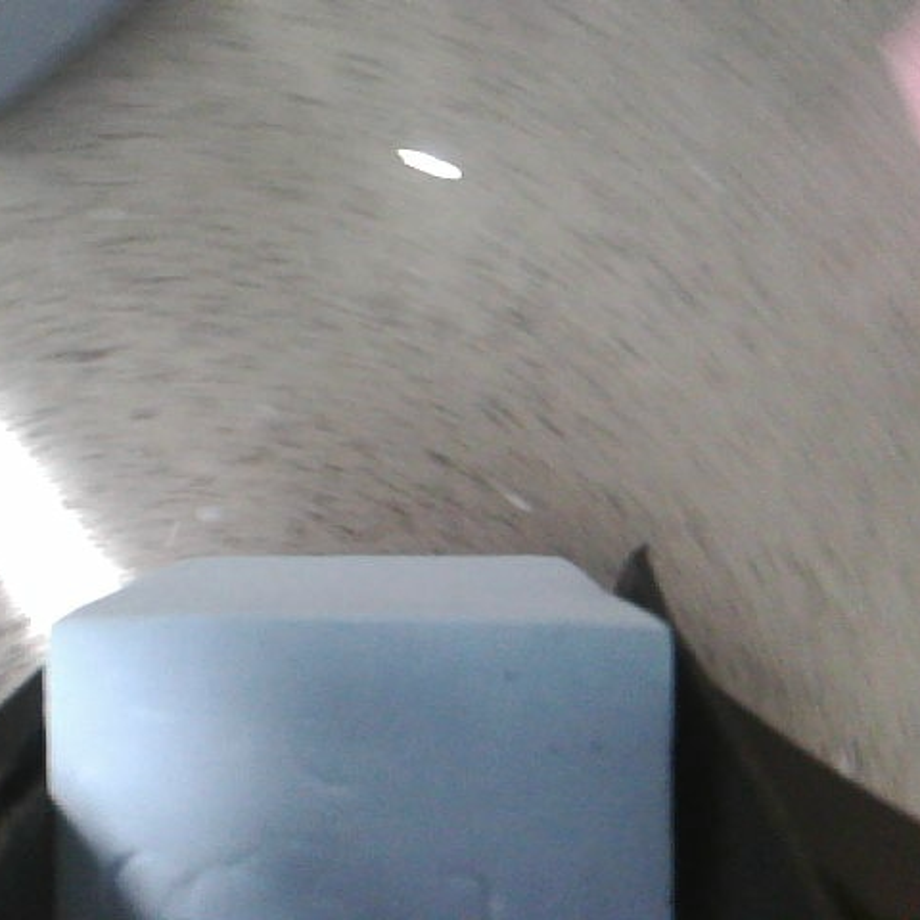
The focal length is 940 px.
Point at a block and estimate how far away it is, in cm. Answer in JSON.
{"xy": [357, 736], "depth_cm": 9.0}
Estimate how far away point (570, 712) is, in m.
0.09
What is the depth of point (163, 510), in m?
0.21
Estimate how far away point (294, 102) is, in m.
0.23
